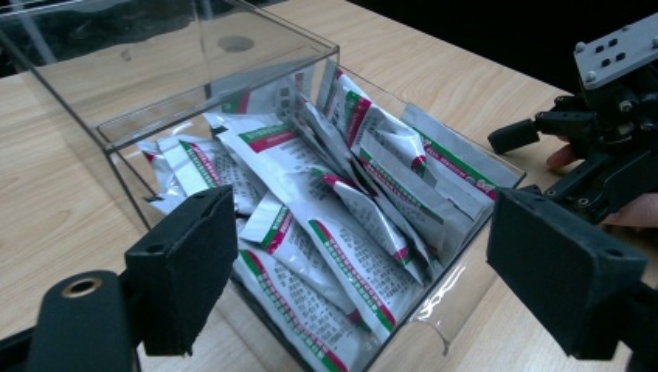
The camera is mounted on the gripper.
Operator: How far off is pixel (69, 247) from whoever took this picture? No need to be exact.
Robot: The depth is 0.23m.
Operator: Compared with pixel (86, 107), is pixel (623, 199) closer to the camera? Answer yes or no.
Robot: Yes
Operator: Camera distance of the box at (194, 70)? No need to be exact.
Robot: I'd say 0.35m.
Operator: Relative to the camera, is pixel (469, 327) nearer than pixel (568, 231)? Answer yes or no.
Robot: No
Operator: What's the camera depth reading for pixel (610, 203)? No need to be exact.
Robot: Looks like 0.22m.
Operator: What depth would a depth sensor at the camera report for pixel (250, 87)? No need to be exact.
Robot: Around 0.19m.
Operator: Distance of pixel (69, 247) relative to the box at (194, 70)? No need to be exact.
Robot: About 0.21m.
